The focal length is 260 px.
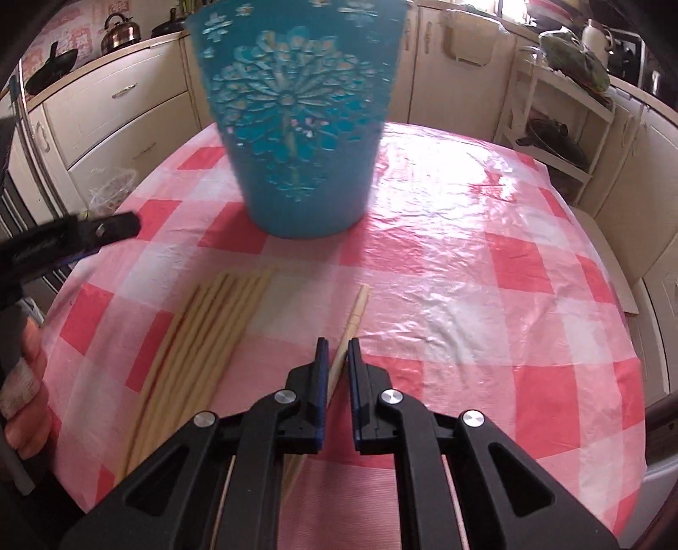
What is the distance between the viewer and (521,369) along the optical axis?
4.58 inches

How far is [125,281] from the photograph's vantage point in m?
0.153

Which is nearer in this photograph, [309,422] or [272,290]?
[309,422]

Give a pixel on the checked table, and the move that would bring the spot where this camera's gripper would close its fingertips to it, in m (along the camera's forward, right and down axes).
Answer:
(487, 275), offset (0.030, 0.102, -0.042)

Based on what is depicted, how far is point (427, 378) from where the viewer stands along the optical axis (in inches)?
4.71

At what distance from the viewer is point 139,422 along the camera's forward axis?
0.313 ft

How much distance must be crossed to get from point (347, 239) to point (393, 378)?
9.9cm

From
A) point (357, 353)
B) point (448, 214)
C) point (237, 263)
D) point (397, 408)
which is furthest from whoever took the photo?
point (448, 214)

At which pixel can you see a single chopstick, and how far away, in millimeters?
[355,311], 144 millimeters

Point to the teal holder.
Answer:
[297, 127]

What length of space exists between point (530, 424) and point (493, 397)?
3.0 cm

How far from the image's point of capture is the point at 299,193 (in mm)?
144

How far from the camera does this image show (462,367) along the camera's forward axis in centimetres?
12.2

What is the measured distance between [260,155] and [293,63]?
5.5 centimetres

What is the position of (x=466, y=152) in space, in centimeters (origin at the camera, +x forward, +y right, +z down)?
(27.1, 16.1, -16.6)

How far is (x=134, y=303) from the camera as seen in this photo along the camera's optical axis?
0.142 metres

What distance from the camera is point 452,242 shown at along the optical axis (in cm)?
17.7

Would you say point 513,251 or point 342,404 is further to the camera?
point 513,251

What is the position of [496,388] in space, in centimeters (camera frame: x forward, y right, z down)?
(11.2, 8.4, 5.6)
